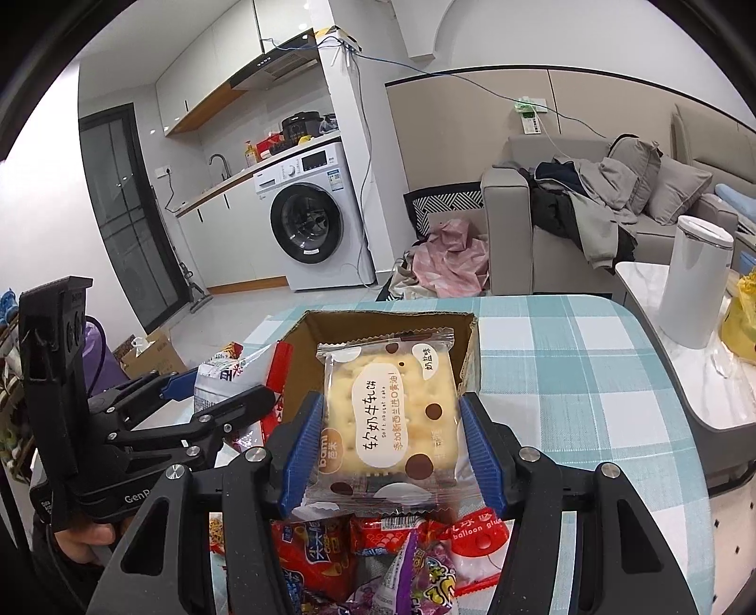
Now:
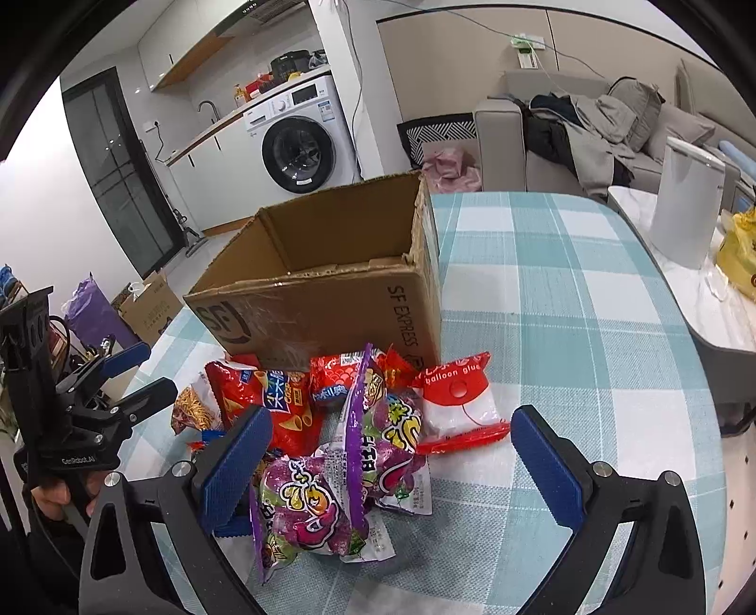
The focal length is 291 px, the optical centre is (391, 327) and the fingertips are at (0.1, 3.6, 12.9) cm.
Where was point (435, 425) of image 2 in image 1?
[465, 574]
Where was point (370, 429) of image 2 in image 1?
[414, 591]
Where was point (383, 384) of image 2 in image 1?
[425, 554]
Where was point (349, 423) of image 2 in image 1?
[399, 593]
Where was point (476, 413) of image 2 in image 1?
[499, 559]
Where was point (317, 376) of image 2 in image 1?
[357, 536]
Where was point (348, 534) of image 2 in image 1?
out of view
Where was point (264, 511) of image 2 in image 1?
out of view
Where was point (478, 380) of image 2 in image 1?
[501, 533]
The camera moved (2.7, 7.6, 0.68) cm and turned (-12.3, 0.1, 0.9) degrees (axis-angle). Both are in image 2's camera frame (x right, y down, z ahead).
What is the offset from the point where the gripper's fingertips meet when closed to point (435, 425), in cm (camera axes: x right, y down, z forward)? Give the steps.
In image 1: (465, 574)
Lens distortion: too large to triangulate
Depth ≈ 17.0 cm
Right of the camera ≈ 2.7 cm
Down from the camera ≈ 6.0 cm
From the fingertips = (right, down, depth) − fingertips = (2.7, 6.0, 17.0) − (0.1, 3.6, 12.9) = (2.6, 2.4, 4.1) cm
Between the fingers? no
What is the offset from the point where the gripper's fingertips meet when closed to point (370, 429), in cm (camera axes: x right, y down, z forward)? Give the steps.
In image 1: (414, 591)
Lens distortion: too large to triangulate
Depth ≈ 14.1 cm
Right of the camera ≈ -1.1 cm
Down from the camera ≈ 5.2 cm
From the fingertips = (right, down, depth) − fingertips = (-1.1, 5.2, 14.1) − (0.1, 3.6, 12.9) = (-1.2, 1.6, 1.2) cm
Between the fingers? maybe
